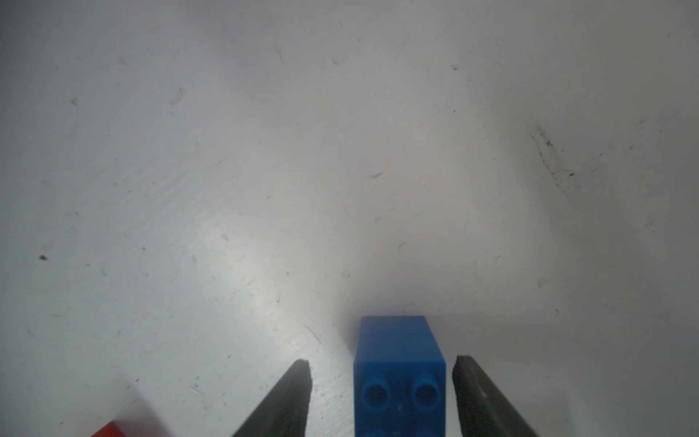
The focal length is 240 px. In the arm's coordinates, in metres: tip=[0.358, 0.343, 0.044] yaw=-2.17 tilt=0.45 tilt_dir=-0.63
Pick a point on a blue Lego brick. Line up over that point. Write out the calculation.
Blue Lego brick: pixel (399, 378)
Where the gripper would land: (368, 365)
Offset right in the image: about 0.010 m
Offset up in the image: about 0.002 m
Image right, in the arm's axes = (cos(yaw), sin(yaw)) = (cos(-2.17), sin(-2.17)) = (-0.564, -0.826)
Image up, in the arm's axes = (-sin(yaw), cos(yaw)) = (0.826, -0.564)
Move = offset right * image right + offset up * image up = 0.010 * (-0.564, -0.826) + 0.002 * (0.826, -0.564) = (-0.004, -0.009) m
New position = tip + move = (0.358, 0.343) + (-0.004, -0.009) = (0.354, 0.334) m
Distance to move = sqrt((-0.004)^2 + (-0.009)^2) = 0.010 m
Lined up before moving (within 0.02 m)? 0.010 < 0.02, so yes
